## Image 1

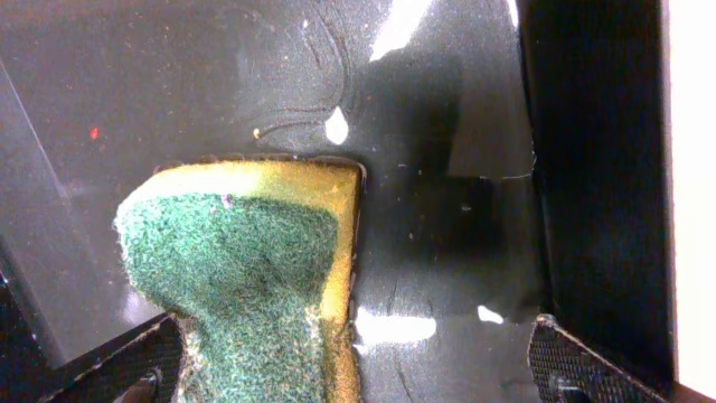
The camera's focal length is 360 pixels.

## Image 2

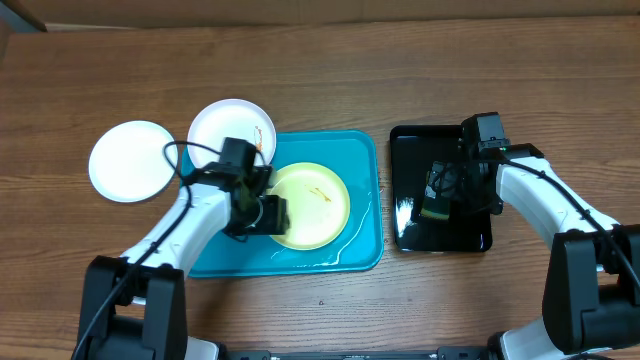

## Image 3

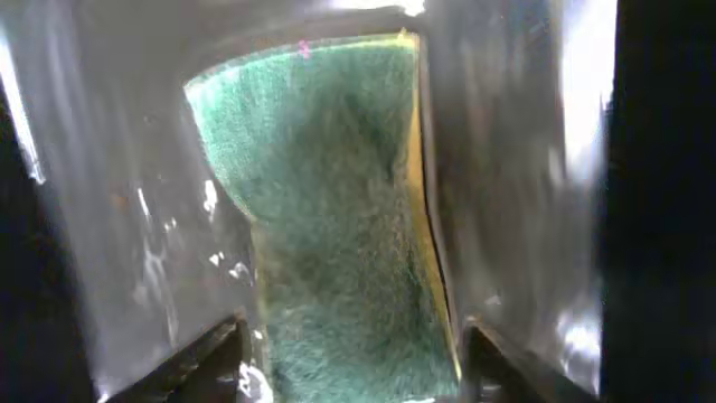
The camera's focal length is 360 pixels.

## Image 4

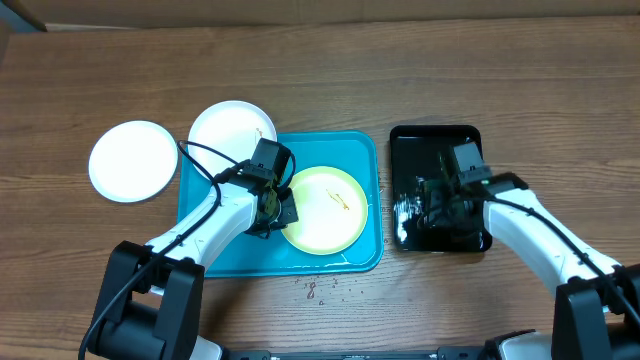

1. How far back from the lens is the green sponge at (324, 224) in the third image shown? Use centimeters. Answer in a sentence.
Relative to the camera, the green sponge at (324, 224) in the third image shown sits at a depth of 9.1 cm.
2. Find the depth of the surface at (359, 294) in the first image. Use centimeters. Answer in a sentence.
The estimated depth of the surface at (359, 294) in the first image from the camera is 11.2 cm.
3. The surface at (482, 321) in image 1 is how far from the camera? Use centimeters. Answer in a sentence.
The camera depth at the surface at (482, 321) in image 1 is 11.0 cm.
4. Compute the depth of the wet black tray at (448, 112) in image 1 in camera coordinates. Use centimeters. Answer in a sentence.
The z-distance from the camera to the wet black tray at (448, 112) in image 1 is 9.4 cm.
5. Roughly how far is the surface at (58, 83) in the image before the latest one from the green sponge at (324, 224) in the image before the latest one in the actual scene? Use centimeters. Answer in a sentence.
The actual distance between the surface at (58, 83) in the image before the latest one and the green sponge at (324, 224) in the image before the latest one is close to 9.3 cm.
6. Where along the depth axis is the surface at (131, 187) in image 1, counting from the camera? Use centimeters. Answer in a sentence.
Looking through the camera, the surface at (131, 187) in image 1 is about 11.1 cm away.
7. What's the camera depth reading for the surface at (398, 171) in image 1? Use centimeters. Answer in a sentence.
From the lens, the surface at (398, 171) in image 1 is about 10.0 cm away.
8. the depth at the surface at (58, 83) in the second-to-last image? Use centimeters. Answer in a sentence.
The depth of the surface at (58, 83) in the second-to-last image is 10.8 cm.
